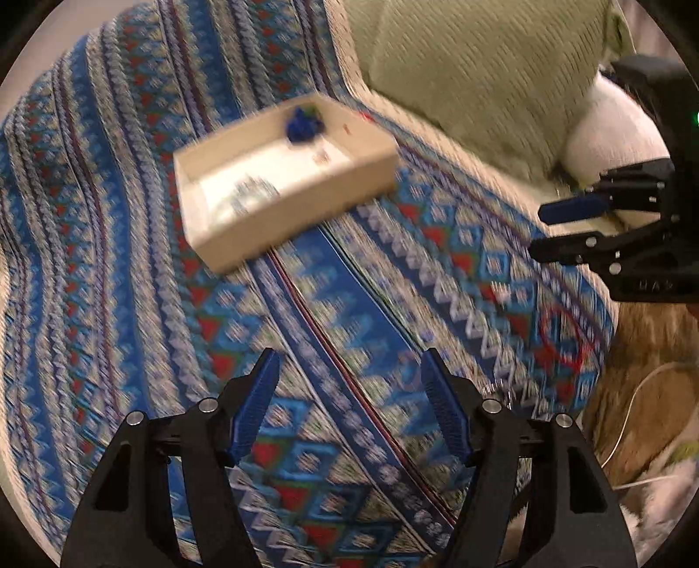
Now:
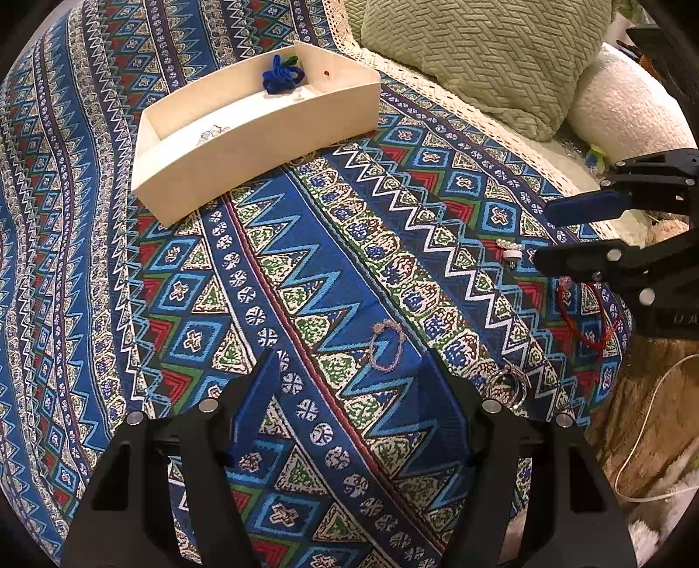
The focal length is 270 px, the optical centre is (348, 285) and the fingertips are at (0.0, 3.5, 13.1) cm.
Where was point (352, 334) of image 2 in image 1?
[383, 362]
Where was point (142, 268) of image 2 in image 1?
[197, 310]
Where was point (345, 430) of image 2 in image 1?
[382, 434]
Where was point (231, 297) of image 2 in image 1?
[286, 336]
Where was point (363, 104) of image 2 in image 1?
[383, 169]
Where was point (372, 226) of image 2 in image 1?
[393, 276]
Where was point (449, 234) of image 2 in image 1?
[453, 283]
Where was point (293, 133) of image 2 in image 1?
[326, 197]
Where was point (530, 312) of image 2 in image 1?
[516, 338]
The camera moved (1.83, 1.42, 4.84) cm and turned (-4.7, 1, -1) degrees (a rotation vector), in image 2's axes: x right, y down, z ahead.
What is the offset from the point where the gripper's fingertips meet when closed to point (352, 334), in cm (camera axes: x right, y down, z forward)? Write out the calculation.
Match in image 1: (383, 362)
Lens distortion: too large to triangulate
Depth by eye ≈ 13.6 cm
Right of the camera = (x − centre x) × depth ÷ focal length = (352 − 348) × 13.6 ÷ 270 = 0.2 cm
Down from the camera = (y − centre y) × depth ÷ focal length = (334 − 285) × 13.6 ÷ 270 = 2.5 cm
Offset = (right, down, depth) − fingertips = (0.2, 2.5, 13.6) − (0.0, 3.5, 13.1) = (0.2, -1.0, 0.5) cm
Between the fingers? maybe
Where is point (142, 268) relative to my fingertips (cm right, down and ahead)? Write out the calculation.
Match in image 1: (197, 310)
Lens distortion: too large to triangulate
Depth by eye ≈ 16.0 cm
Right of the camera ≈ -15.6 cm
Down from the camera ≈ -1.3 cm
Offset = (right, down, depth) − fingertips = (-15.6, -1.3, 16.0) − (0.0, 3.5, 13.1) = (-15.6, -4.8, 2.9) cm
Between the fingers? no
